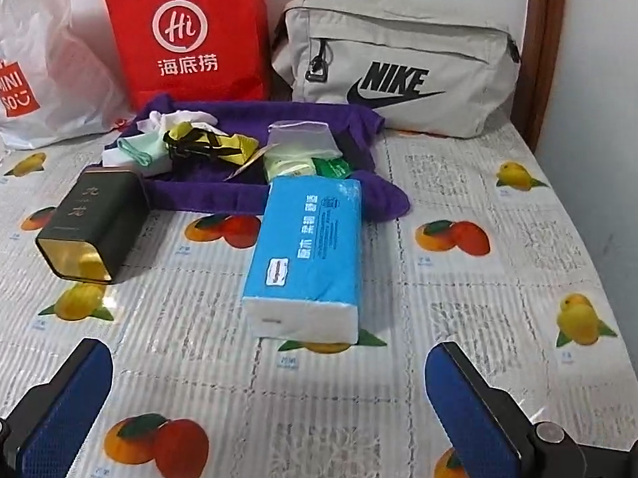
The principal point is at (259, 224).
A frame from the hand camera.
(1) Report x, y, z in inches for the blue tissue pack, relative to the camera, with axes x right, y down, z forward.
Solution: (1.0, 1.5, 12.1)
